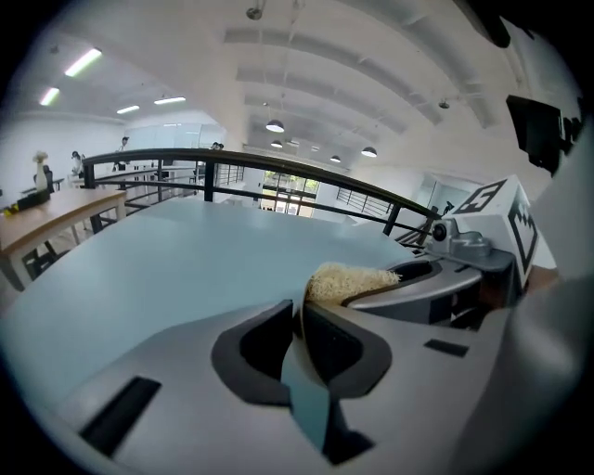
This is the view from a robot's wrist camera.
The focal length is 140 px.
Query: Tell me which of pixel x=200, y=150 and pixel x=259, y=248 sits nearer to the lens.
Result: Pixel x=259, y=248
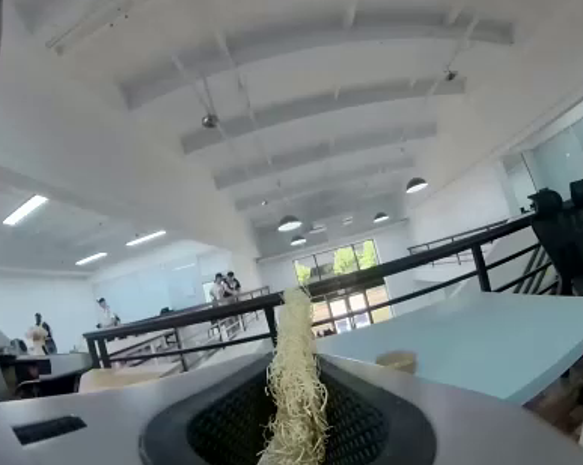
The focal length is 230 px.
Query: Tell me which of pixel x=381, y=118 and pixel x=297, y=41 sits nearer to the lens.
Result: Pixel x=297, y=41
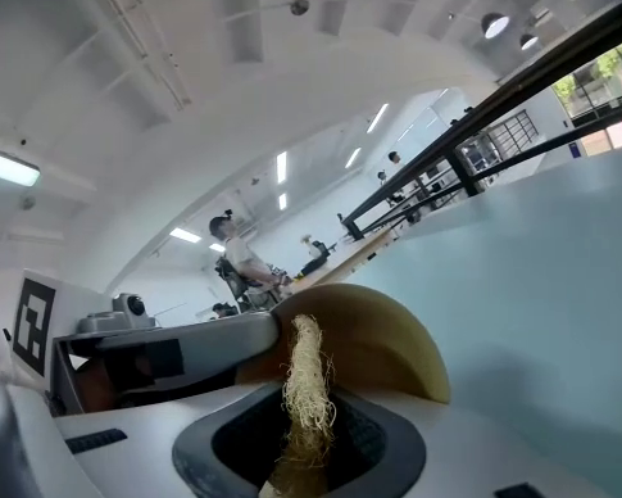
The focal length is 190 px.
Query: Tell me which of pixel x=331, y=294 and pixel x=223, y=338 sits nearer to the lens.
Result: Pixel x=223, y=338
